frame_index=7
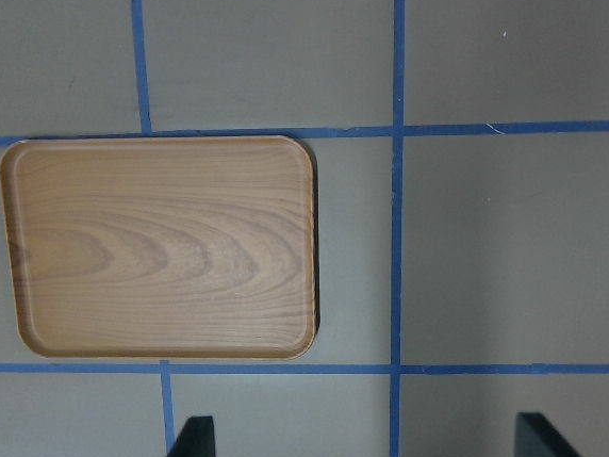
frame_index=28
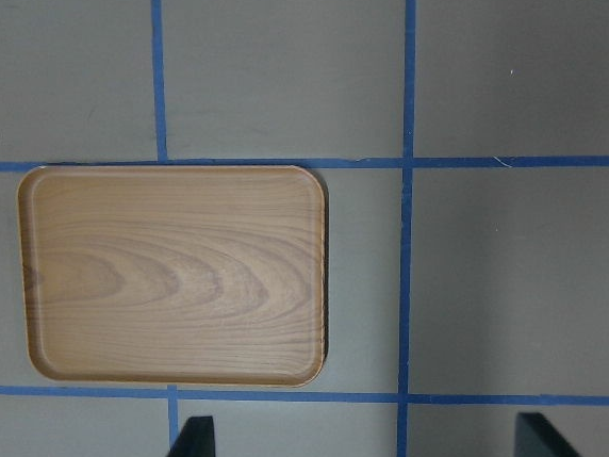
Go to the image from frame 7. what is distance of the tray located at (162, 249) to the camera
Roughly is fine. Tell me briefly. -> Estimated at 0.50 metres.
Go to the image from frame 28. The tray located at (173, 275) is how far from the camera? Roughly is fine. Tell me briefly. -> Depth: 0.51 metres.
